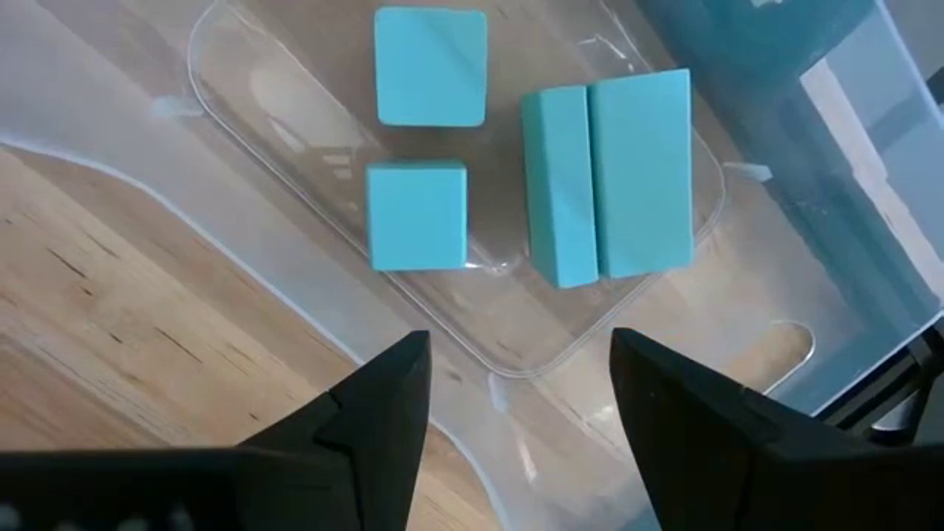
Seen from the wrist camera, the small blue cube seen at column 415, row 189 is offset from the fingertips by 3 cm to the left.
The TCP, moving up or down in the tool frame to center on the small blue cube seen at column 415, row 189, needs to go 3 cm up.
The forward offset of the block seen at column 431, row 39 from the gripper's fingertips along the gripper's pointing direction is 4 cm.
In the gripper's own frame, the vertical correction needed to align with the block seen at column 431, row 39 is 7 cm up.
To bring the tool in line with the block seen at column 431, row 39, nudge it left.
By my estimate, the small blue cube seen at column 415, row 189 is 14 cm from the camera.
